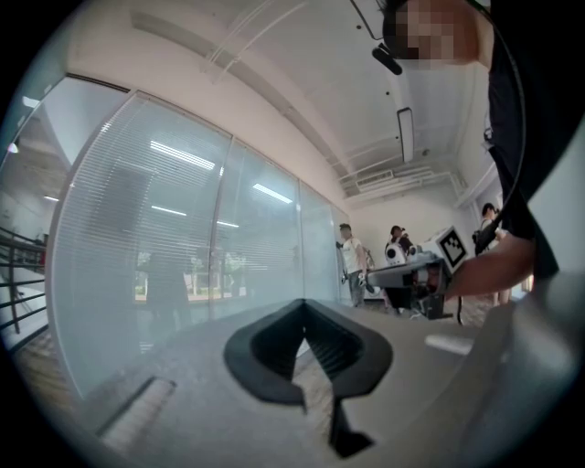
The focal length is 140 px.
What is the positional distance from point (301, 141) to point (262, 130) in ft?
3.337

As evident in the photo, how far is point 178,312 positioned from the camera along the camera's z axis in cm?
62.0

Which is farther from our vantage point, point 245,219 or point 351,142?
point 351,142

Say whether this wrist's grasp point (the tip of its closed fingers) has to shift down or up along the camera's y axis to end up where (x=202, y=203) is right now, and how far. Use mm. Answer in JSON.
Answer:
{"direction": "up", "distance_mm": 268}

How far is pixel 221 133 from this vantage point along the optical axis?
3.512 feet

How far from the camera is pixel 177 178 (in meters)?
0.756

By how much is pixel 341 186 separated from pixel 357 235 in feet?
4.521

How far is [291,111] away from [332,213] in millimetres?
2025

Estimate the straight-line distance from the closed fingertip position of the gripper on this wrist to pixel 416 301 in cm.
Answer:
24.3

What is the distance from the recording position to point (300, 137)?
7.585 feet

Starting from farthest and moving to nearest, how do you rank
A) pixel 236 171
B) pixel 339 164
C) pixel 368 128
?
pixel 339 164 > pixel 368 128 > pixel 236 171

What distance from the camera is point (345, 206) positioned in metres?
3.373

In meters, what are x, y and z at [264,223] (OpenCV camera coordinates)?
(-0.281, -0.090, 1.288)

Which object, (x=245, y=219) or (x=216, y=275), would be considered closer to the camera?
(x=216, y=275)

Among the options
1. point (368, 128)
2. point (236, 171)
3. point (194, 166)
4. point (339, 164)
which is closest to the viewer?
point (194, 166)

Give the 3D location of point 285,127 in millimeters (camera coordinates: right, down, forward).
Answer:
(-144, -1771, 1983)

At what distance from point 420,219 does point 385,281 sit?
147.36 inches

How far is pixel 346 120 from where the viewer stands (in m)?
2.011

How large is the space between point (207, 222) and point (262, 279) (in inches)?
25.14

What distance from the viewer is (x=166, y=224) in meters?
0.678

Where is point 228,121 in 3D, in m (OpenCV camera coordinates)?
(-0.687, -1.180, 1.138)

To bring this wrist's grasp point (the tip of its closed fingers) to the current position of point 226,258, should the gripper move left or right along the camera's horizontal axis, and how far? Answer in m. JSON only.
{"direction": "left", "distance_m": 0.506}

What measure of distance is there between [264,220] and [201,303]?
858 mm

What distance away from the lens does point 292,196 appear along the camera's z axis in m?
1.719

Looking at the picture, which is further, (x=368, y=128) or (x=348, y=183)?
(x=348, y=183)

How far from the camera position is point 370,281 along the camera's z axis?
21.1 centimetres

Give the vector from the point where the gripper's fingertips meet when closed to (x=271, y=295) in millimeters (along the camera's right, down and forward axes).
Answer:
(-216, 511, 1055)
